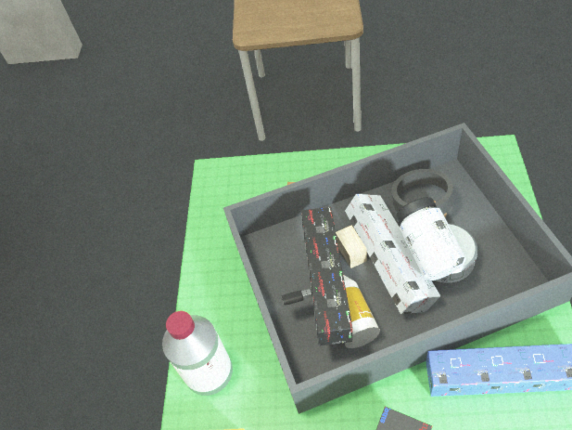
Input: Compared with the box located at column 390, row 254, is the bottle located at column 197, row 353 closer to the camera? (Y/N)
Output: Y.
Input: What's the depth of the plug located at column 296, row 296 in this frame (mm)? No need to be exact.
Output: 760 mm.
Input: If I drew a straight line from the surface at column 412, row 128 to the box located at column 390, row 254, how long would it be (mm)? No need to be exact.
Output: 1522 mm.
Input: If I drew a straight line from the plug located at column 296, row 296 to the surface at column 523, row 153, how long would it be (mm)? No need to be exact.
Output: 1606 mm.
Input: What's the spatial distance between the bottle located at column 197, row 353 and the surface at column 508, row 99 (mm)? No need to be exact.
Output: 1956 mm.
